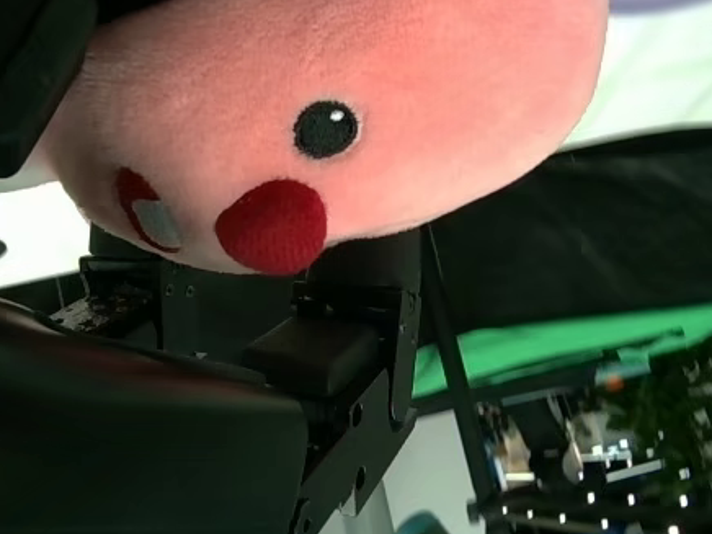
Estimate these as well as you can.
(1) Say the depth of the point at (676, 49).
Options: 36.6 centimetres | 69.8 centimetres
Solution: 36.6 centimetres
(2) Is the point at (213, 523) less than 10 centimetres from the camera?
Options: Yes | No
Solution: Yes
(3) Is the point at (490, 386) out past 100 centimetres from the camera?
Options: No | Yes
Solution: Yes
